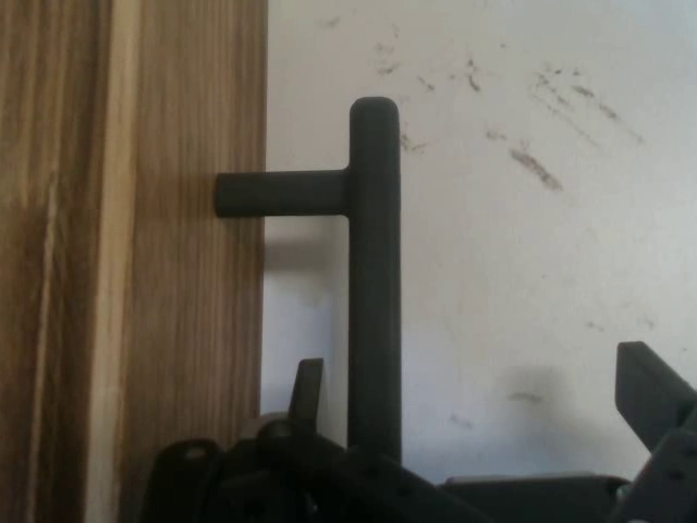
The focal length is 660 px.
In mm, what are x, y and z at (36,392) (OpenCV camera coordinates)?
(-59, 25, 126)

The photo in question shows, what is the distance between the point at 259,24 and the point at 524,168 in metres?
0.117

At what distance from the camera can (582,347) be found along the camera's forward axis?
9.45 inches

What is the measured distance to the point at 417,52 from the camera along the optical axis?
0.264 meters

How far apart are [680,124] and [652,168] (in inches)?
0.76

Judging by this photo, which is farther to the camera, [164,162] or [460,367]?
[460,367]

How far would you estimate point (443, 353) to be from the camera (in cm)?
24.7

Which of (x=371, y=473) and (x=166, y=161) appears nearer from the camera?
(x=371, y=473)

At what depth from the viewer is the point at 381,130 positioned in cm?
19.2

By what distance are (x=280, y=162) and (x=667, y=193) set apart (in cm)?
14.6

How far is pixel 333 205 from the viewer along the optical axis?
0.642 ft

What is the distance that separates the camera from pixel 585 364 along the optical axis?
0.239m

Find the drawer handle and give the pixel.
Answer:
(373, 274)

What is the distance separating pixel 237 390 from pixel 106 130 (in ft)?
0.365

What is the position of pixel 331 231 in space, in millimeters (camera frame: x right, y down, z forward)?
(-7, -12, 260)

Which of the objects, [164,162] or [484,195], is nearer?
[164,162]

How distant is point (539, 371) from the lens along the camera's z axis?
0.241 metres

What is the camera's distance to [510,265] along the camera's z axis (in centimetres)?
24.7
